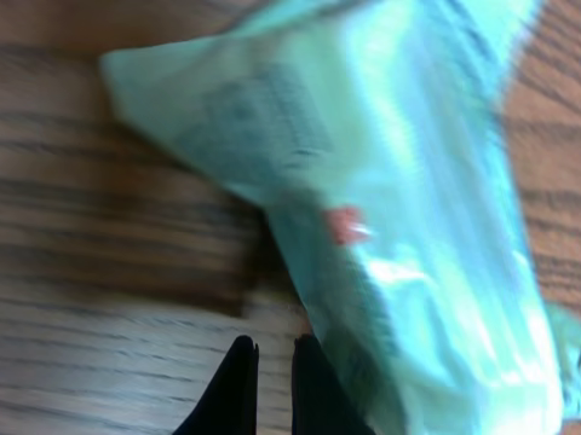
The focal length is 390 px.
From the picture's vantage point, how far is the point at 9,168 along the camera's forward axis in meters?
0.08

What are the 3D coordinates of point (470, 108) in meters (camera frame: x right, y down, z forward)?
(0.045, -0.027, 0.100)

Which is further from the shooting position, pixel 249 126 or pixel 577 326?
pixel 577 326

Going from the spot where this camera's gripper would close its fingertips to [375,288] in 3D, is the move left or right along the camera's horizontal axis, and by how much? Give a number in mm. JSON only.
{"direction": "right", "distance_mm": 25}

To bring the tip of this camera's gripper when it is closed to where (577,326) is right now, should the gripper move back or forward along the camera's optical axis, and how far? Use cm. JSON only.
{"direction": "forward", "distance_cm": 4.2}

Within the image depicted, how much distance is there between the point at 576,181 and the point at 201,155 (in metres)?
0.11

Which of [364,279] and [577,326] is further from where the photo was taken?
[577,326]

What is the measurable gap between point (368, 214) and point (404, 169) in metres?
0.01

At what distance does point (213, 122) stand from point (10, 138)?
45mm

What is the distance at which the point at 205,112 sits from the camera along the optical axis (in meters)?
0.08

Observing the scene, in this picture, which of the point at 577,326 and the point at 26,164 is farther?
the point at 577,326

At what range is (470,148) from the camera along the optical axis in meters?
0.10

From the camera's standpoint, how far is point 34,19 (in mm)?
78

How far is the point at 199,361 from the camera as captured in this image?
107mm

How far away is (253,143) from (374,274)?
41 millimetres

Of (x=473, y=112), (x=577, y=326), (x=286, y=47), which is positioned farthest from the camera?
(x=577, y=326)

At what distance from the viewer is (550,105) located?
11.3 centimetres

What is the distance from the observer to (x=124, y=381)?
0.337ft

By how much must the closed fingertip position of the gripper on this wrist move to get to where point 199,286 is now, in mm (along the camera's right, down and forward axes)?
(-18, -16, 6)

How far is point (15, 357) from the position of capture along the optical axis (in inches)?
3.71

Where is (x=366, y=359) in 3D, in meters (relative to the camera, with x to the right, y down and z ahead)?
(0.019, 0.035, 0.097)

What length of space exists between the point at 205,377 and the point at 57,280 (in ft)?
0.15

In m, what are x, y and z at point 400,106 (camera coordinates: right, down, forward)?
(0.024, -0.025, 0.089)

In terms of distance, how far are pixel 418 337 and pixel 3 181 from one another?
0.10 metres

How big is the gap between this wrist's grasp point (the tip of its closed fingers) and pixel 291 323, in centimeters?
1.7

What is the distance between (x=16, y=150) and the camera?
0.08m

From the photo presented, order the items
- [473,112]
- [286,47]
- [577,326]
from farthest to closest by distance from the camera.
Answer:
[577,326], [473,112], [286,47]
